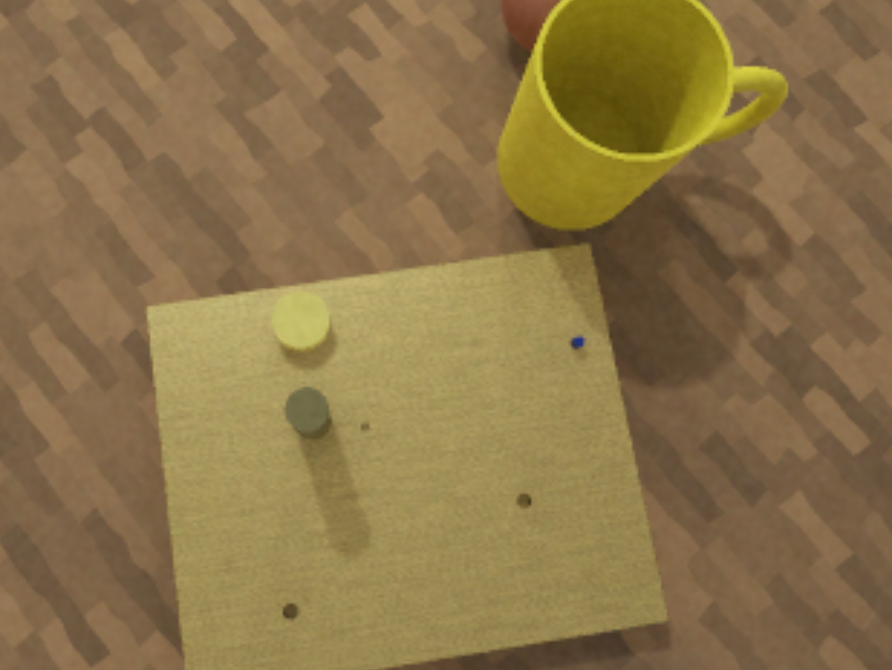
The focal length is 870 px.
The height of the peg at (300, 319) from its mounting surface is 0.5 in.
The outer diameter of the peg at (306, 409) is 0.7 in.
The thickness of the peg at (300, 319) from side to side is 1.0 in.
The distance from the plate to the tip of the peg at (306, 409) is 2.5 in.
